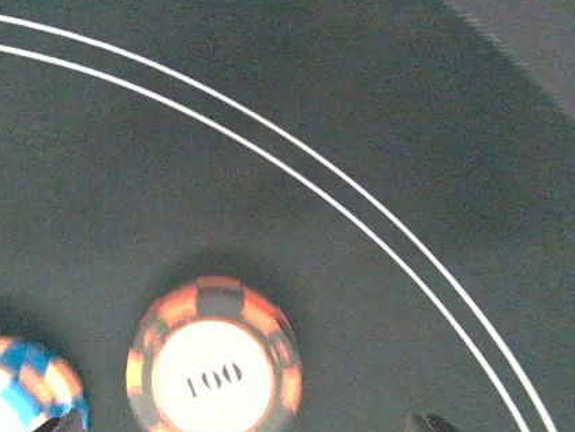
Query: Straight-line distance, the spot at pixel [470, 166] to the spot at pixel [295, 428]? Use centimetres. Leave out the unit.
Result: 7.7
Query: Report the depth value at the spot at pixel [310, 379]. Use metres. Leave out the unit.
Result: 0.132
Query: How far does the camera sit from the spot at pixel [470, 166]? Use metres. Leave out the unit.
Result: 0.133
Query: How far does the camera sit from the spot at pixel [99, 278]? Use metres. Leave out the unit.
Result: 0.125
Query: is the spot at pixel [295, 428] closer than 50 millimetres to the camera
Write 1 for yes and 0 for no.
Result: 0
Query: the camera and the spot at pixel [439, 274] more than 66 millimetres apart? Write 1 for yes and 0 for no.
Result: 1
